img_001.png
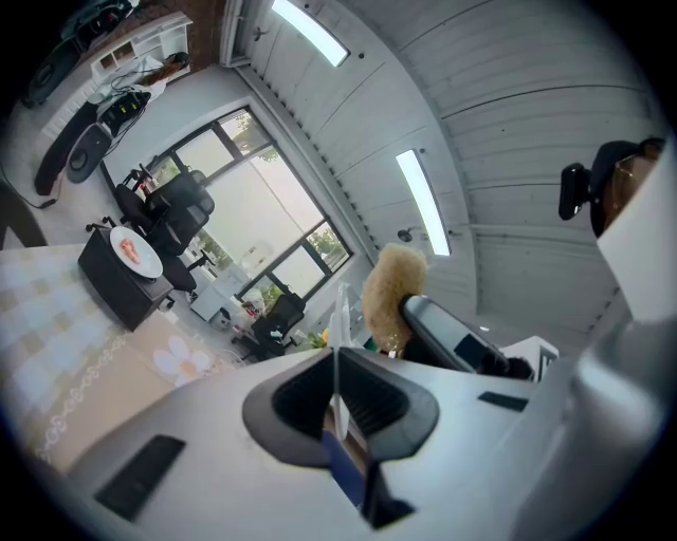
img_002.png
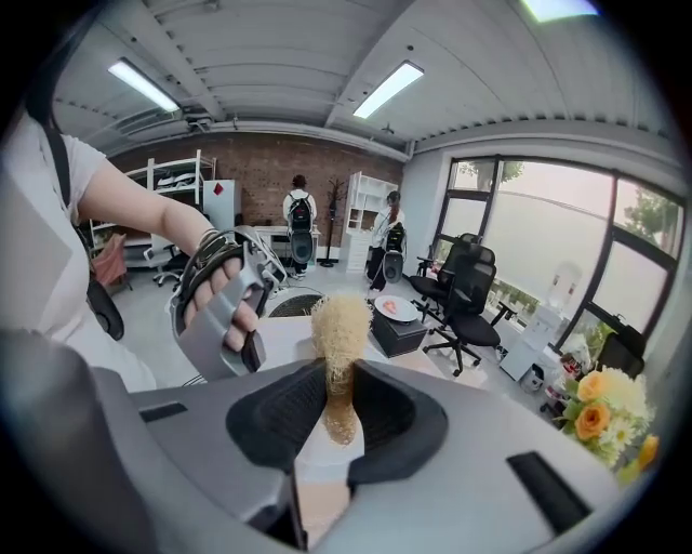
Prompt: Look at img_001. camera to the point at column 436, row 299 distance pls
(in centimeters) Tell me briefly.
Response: Roughly 289 centimeters from the viewpoint.

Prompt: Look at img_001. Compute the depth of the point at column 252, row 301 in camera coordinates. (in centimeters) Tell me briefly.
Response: Around 225 centimeters.

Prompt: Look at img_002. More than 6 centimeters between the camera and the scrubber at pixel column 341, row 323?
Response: Yes.

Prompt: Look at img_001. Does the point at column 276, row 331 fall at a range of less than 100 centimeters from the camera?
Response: No.

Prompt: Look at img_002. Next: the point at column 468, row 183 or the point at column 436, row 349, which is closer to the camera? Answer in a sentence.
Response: The point at column 436, row 349 is nearer the lens.

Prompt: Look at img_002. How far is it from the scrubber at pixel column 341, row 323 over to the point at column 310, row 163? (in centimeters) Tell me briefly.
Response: About 350 centimeters apart.

